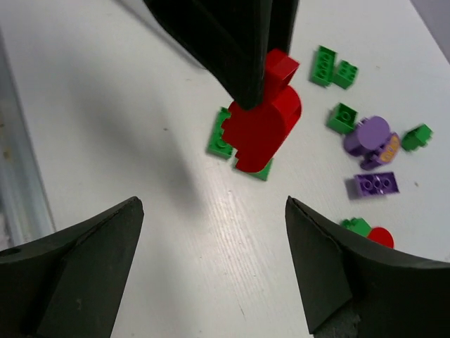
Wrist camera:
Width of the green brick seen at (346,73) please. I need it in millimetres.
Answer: 34 mm
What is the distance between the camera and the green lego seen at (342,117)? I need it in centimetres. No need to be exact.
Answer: 40 cm
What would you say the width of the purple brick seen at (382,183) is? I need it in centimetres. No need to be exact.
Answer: 3 cm
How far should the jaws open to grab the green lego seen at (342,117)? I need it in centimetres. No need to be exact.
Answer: 4 cm
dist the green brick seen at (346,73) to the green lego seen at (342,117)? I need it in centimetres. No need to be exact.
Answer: 8 cm
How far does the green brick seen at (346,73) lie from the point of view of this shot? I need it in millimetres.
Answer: 422 mm
